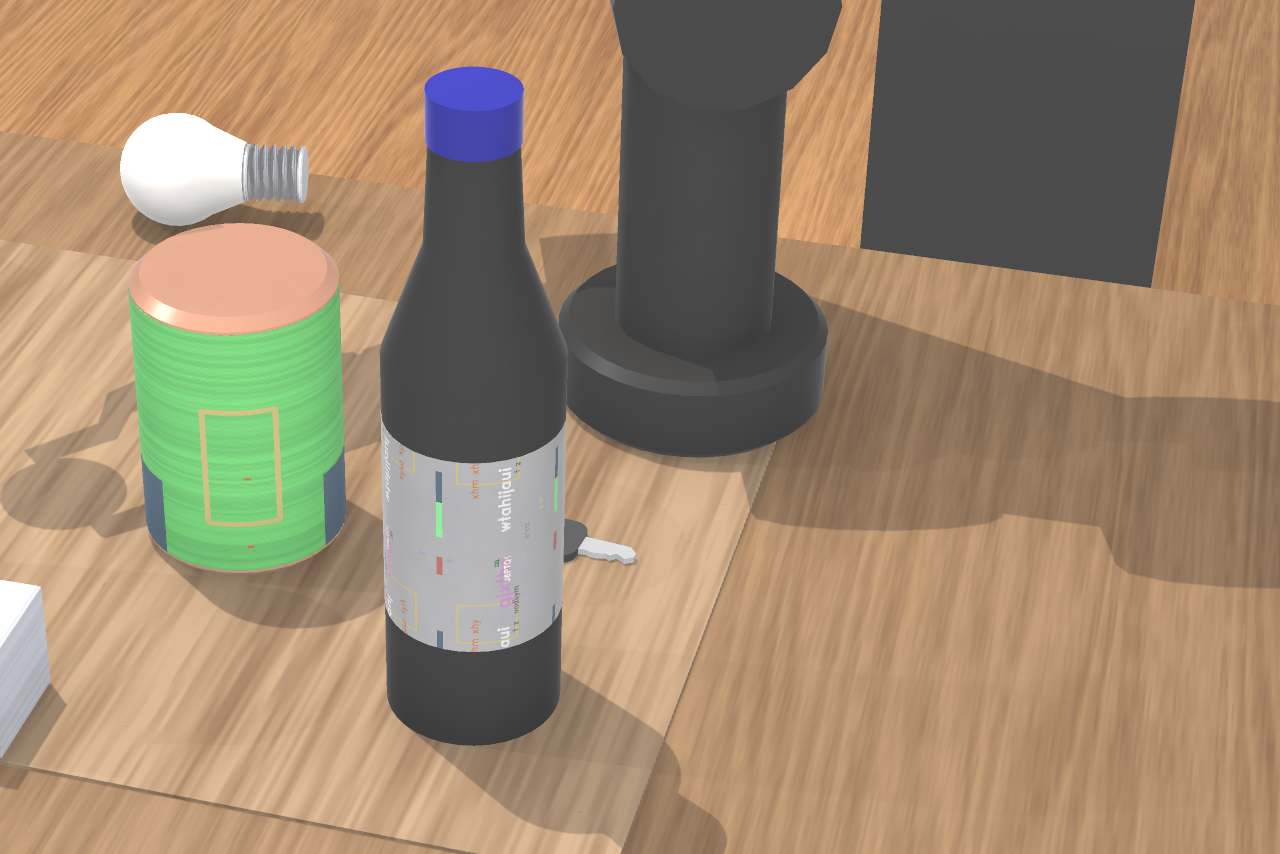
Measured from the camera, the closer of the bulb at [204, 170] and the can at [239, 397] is the can.
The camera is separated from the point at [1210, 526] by 107.0 cm.
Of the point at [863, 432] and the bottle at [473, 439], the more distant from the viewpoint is the point at [863, 432].
